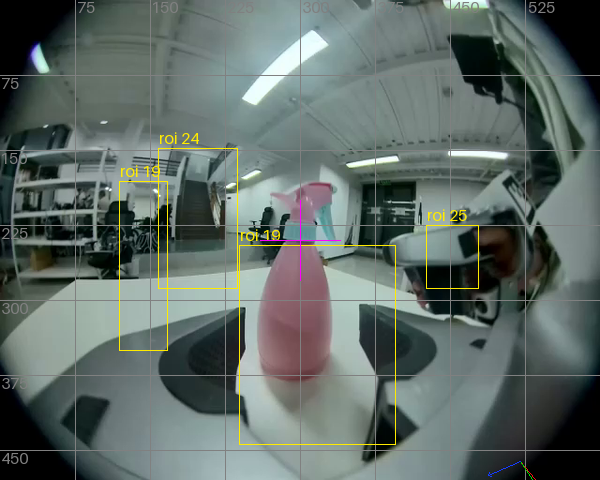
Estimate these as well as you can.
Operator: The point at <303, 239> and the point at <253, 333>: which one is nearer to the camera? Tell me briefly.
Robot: The point at <303, 239>, I think.
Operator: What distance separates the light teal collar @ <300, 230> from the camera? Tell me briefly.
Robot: About 9.4 cm from the camera.
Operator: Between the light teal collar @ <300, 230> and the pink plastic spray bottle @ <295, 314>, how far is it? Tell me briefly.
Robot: About 5.5 cm apart.
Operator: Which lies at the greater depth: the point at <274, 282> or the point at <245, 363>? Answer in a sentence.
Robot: The point at <245, 363>, it's more distant.
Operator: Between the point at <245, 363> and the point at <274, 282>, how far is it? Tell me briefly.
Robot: Roughly 16.5 cm.
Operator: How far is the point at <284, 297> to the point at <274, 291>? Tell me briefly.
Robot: Estimated: 0.8 cm.
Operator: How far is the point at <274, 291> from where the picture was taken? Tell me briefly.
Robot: About 9.0 cm.
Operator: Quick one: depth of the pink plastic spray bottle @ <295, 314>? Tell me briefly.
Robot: Depth: 8.5 cm.
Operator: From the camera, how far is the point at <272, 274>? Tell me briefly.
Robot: 9.5 cm, roughly.
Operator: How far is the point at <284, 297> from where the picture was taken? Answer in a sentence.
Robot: It's 8.6 cm away.
